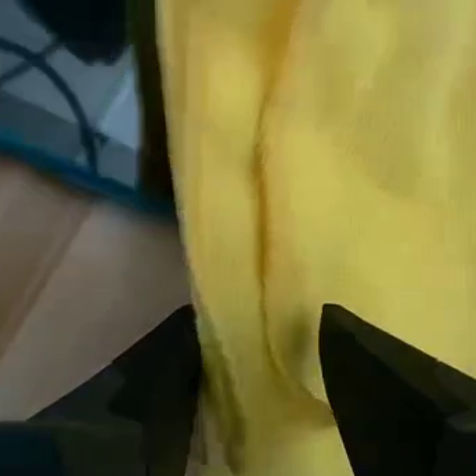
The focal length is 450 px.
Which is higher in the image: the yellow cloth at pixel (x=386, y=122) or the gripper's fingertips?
the yellow cloth at pixel (x=386, y=122)
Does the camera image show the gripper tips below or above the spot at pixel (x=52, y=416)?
above
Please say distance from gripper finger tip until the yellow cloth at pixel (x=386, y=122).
0.065 m
